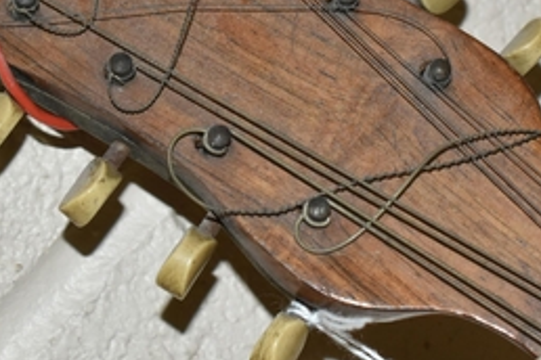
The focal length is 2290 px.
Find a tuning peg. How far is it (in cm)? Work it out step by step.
Location: (187, 258)
Opposite edges: (166, 289), (212, 220)
Apparent size = sqrt((212 - 166)**2 + (289 - 220)**2) = 83 px
Physical size ~ 1.7 cm
Distance from the camera = focal length * physical size / apparent size = 2290 * 1.7 / 83 = 46.9 cm
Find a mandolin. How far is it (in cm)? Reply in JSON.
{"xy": [303, 105], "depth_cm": 46.9}
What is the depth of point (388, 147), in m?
0.47
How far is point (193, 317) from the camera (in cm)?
53.6
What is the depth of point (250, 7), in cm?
47.2
